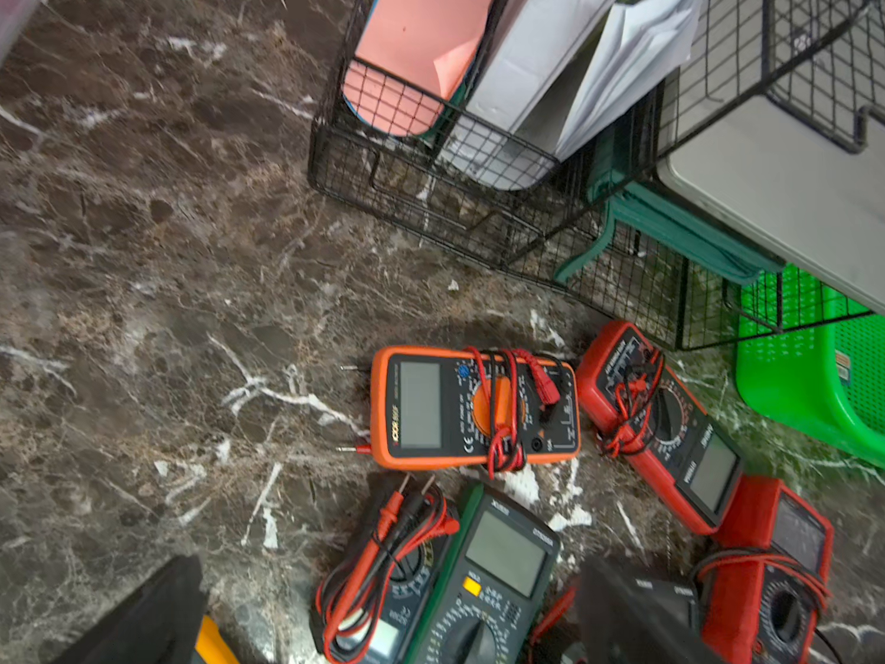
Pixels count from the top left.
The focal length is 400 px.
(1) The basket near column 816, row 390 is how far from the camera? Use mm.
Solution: 342
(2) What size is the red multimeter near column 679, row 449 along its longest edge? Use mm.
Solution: 183
